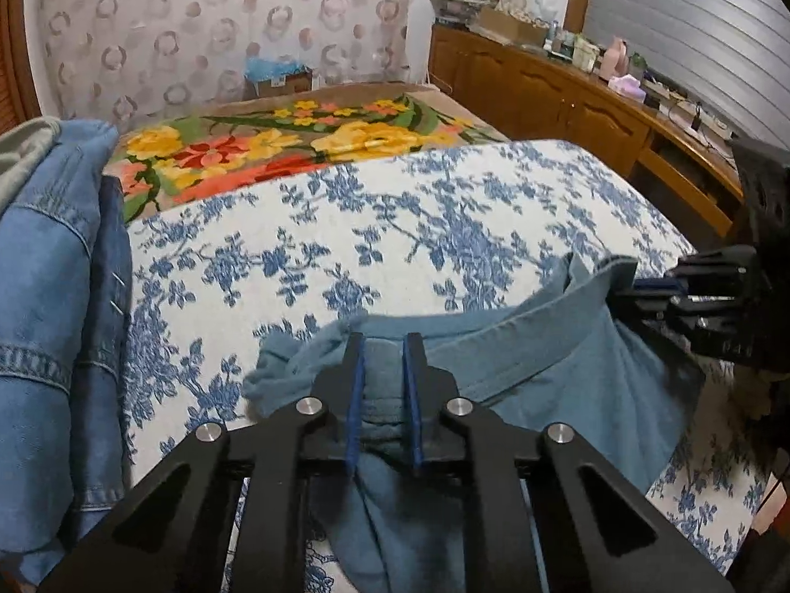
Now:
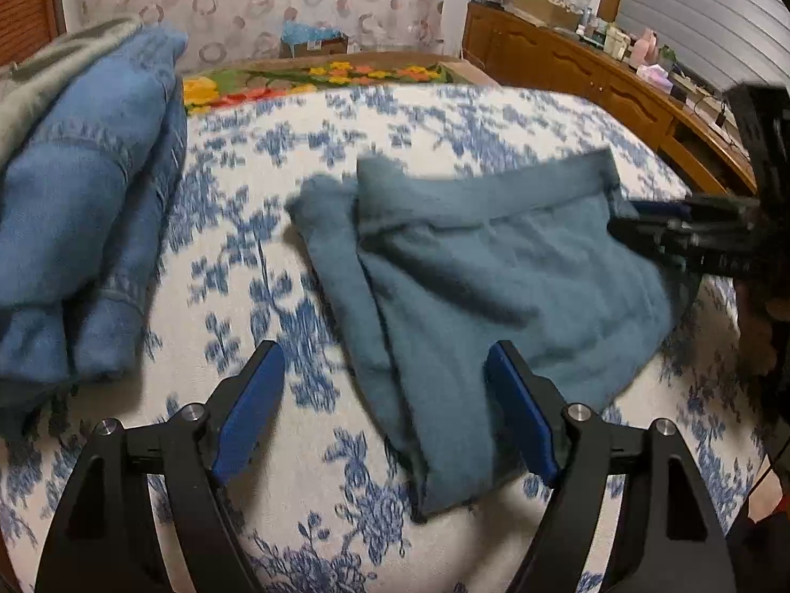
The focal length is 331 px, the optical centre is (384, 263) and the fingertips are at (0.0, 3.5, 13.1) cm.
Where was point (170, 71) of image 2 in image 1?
[87, 204]
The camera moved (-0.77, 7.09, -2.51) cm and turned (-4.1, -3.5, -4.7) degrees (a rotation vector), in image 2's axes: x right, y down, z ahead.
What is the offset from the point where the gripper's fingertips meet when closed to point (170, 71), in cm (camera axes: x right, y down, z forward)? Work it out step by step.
Same point in image 1: (87, 204)
Lens distortion: too large to triangulate
Estimated depth ≈ 14.9 cm
Right of the camera ≈ -13.5 cm
Down from the camera ≈ -12.1 cm
From the fingertips = (right, down, depth) − fingertips = (-13.5, -12.1, 14.9) − (0.0, 3.5, 13.1) = (-13.5, -15.6, 1.8) cm
Between the fingers? no
